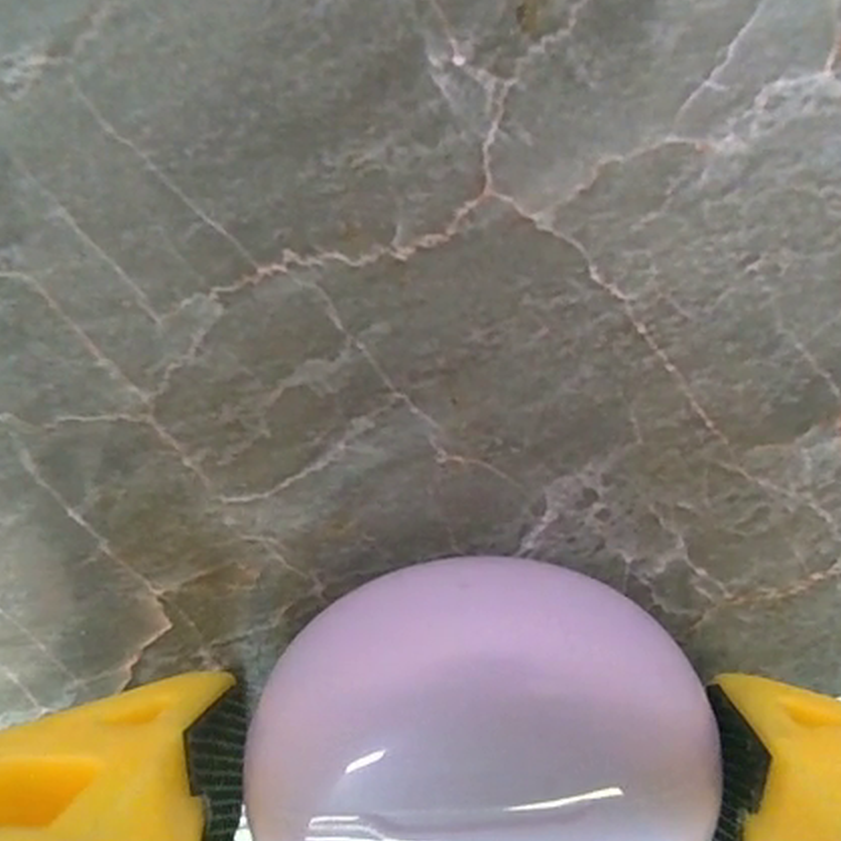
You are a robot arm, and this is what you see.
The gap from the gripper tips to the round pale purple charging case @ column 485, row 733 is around 1.5 centimeters.
